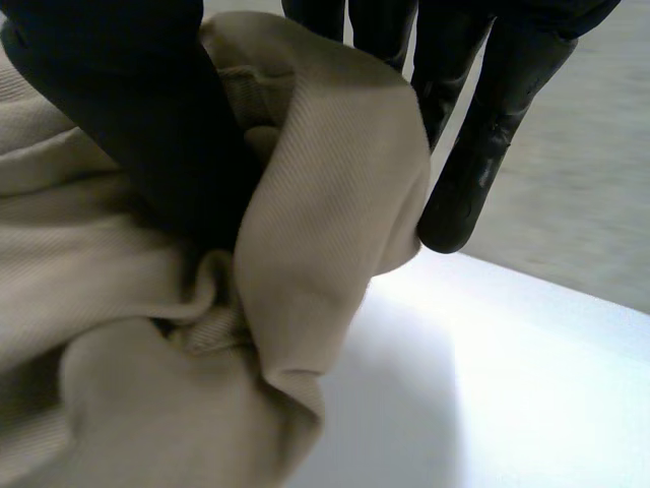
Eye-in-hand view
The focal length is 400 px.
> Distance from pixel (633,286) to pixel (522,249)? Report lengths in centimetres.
13 centimetres.
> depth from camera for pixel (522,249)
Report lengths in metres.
0.48 metres.
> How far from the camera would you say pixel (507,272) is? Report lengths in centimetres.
45 centimetres.
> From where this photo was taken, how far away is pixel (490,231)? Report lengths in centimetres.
48 centimetres.
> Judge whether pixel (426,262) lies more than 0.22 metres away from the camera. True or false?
True.
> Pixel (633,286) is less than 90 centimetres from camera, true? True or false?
True.
